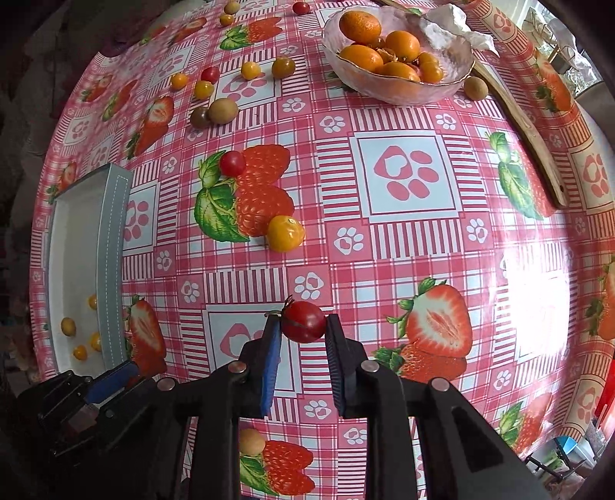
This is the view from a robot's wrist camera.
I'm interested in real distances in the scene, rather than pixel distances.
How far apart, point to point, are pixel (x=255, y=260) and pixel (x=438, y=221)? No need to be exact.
14 centimetres.
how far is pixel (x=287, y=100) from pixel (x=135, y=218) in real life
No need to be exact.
19 centimetres.
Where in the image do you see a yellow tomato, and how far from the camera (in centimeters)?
(x=285, y=233), 15 centimetres
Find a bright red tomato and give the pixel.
(x=304, y=321)
